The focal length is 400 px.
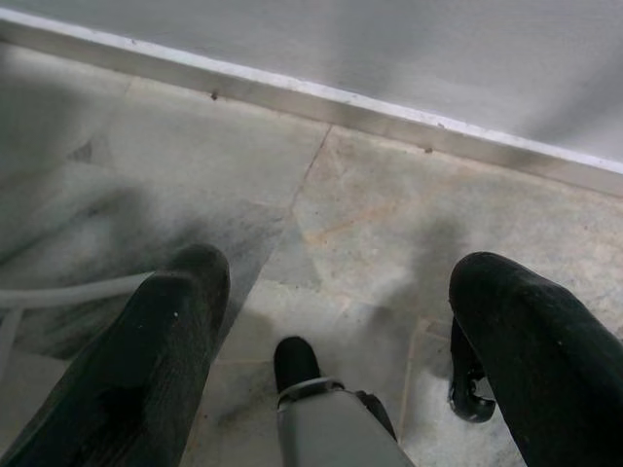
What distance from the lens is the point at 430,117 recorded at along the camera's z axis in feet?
2.012

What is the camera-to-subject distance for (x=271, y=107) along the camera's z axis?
0.690m

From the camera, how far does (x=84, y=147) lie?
0.685 m

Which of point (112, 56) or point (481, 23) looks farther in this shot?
point (112, 56)

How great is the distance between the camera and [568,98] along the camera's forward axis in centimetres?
49.2

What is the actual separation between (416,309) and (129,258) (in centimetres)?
48.4

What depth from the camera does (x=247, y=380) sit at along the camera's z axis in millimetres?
629

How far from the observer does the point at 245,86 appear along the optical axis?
25.43 inches

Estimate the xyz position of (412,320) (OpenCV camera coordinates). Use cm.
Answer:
(16.0, 14.0, 65.3)

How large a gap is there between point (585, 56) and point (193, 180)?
0.570 meters

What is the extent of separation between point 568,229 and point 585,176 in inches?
3.69

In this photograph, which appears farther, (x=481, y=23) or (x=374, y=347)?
(x=374, y=347)

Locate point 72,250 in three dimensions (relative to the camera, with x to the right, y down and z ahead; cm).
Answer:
(-40.8, 2.4, 65.7)

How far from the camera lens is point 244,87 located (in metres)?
0.647

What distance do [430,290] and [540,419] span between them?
2.021 ft

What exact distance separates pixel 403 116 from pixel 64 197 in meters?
0.585

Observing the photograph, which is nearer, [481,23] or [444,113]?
[481,23]

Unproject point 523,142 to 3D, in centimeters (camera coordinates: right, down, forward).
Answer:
(32.5, -14.6, 61.5)

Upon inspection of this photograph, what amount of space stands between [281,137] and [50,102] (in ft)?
1.382

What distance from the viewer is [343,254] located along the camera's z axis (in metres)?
0.666

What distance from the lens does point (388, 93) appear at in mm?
586
